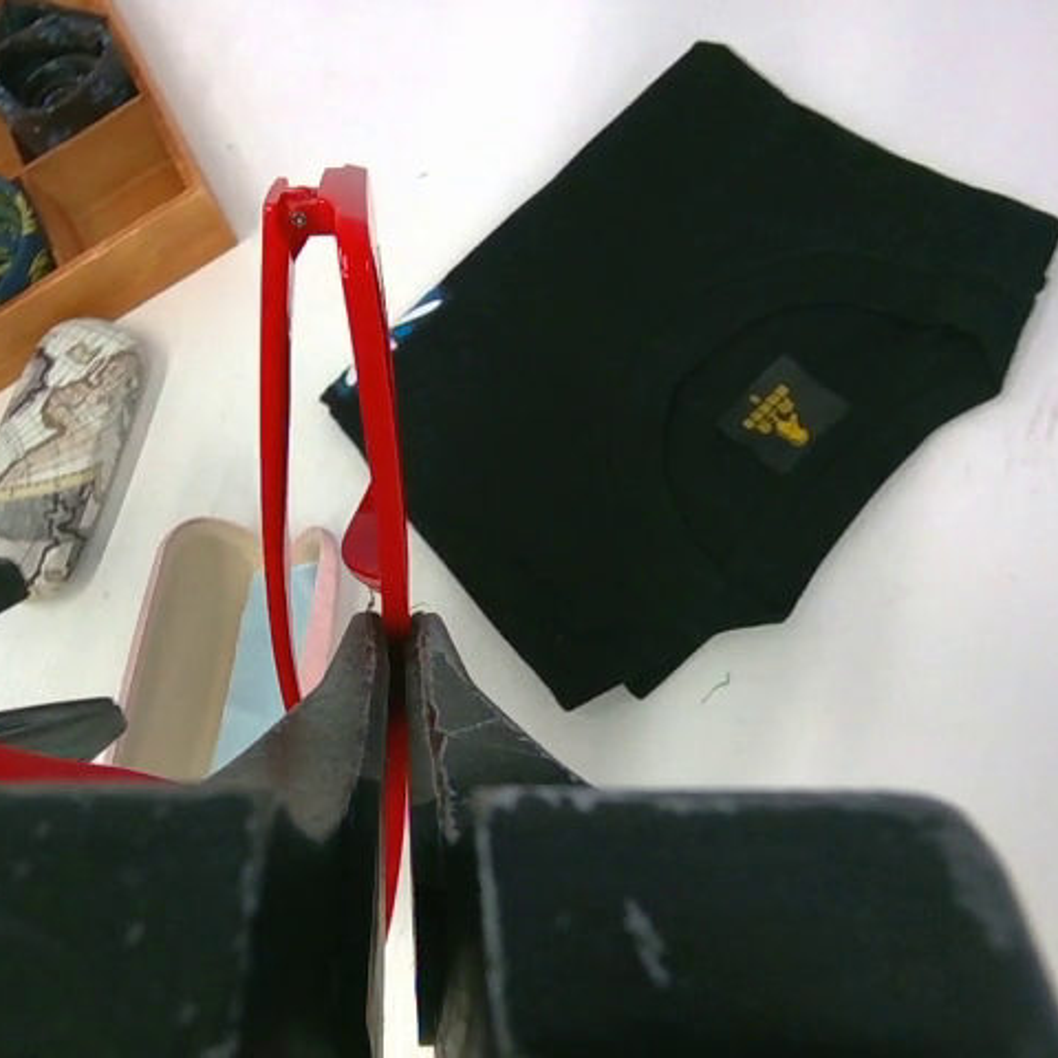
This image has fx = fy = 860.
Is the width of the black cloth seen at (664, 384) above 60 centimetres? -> no
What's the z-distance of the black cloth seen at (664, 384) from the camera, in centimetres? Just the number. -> 38.2
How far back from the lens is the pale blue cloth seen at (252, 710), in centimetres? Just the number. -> 39.1
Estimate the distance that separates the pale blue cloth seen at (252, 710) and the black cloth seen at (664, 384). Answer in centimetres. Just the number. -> 23.6
